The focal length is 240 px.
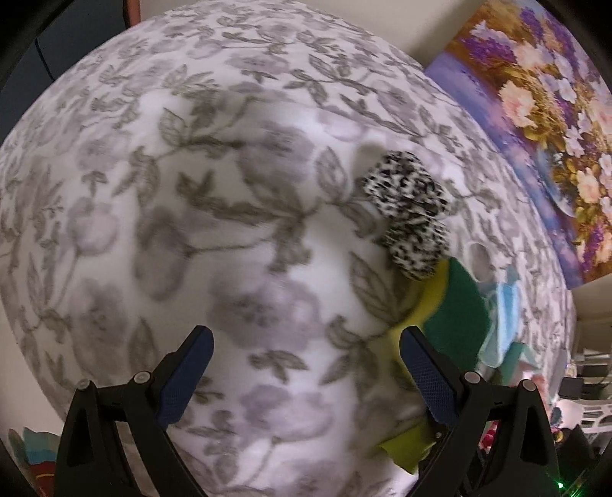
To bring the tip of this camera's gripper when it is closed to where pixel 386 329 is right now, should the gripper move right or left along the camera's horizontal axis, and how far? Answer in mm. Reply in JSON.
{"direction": "right", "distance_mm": 62}

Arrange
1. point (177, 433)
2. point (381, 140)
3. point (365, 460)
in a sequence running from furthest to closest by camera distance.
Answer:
point (381, 140)
point (365, 460)
point (177, 433)

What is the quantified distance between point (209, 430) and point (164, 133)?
23.6 cm

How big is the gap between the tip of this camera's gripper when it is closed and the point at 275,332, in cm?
2.7

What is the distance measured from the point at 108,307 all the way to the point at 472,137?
0.476 metres

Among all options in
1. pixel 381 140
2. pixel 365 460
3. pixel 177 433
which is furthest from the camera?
pixel 381 140

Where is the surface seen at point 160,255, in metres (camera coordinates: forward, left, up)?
(0.138, 0.098, 0.005)

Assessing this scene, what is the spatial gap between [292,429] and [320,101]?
28.6 centimetres

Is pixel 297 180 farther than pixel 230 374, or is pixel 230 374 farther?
pixel 297 180

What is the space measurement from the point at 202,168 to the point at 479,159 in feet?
1.137

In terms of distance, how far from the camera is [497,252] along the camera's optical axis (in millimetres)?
215

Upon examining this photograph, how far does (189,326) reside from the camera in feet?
0.443

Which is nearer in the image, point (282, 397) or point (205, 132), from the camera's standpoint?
point (282, 397)

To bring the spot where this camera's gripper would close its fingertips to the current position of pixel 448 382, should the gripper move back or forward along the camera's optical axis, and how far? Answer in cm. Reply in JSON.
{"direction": "back", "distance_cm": 6.6}

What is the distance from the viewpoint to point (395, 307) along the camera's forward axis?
169mm

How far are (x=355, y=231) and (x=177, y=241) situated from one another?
0.128m

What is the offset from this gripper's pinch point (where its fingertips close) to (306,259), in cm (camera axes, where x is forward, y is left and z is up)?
(3.0, -0.1, 3.7)

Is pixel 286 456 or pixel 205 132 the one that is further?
pixel 205 132

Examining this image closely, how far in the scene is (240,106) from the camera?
0.560 feet

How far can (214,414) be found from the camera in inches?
4.98

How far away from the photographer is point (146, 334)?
0.415 ft

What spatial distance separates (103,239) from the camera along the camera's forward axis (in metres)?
0.128

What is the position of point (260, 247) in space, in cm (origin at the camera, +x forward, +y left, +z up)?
(15.5, 3.0, 1.0)

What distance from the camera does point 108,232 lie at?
13.0 cm

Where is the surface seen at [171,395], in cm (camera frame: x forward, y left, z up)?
(6.5, 4.8, -4.8)

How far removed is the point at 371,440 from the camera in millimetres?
145

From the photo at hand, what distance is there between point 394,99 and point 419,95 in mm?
64
